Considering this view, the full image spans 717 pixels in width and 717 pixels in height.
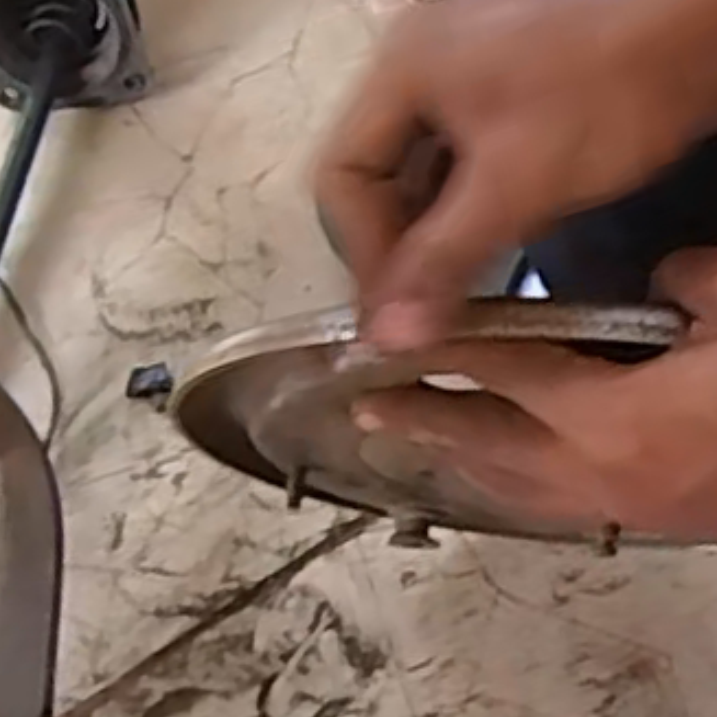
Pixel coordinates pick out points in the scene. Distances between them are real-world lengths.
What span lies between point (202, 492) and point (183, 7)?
0.995 feet

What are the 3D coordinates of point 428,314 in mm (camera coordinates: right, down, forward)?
(19, -12, 347)

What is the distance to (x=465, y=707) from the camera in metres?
0.612

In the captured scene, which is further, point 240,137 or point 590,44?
point 240,137

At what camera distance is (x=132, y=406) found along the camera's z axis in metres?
0.676

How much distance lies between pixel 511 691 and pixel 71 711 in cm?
22.0

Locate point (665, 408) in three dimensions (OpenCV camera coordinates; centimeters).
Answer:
(8.0, 1.4, 33.0)

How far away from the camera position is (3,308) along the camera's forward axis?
0.698 meters

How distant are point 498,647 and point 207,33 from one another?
0.400 m

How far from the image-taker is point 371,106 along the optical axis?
1.139ft

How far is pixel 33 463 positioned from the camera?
0.595 metres

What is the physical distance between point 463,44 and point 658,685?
1.265 ft

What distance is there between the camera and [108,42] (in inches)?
28.80

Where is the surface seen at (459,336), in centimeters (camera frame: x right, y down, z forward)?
(2.9, -0.6, 35.9)

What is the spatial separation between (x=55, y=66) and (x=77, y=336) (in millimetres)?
161

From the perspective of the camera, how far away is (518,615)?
62.8 centimetres

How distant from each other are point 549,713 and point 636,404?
1.049ft

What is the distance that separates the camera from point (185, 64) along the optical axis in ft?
2.465

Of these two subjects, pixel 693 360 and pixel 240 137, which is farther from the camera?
pixel 240 137

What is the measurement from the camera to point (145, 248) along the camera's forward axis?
2.330 ft
